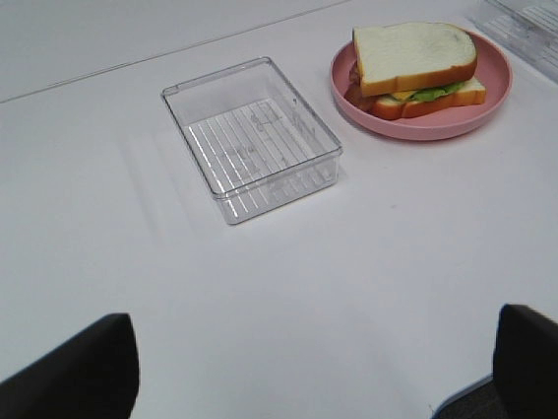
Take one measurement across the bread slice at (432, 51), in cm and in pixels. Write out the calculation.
Actual size ≈ 13.4 cm
Endpoints: (357, 62), (474, 46)
Apparent size = √((474 - 357)² + (62 - 46)²) = 118 px
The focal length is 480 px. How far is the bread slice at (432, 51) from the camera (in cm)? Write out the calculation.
Depth = focal length × actual size / apparent size = 480 × 13.4 / 118 = 54.5 cm
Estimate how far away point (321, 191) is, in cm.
49.4
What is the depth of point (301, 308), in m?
0.41
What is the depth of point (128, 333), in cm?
11.5
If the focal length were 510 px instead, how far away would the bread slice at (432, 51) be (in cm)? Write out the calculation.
Depth = focal length × actual size / apparent size = 510 × 13.4 / 118 = 57.9 cm
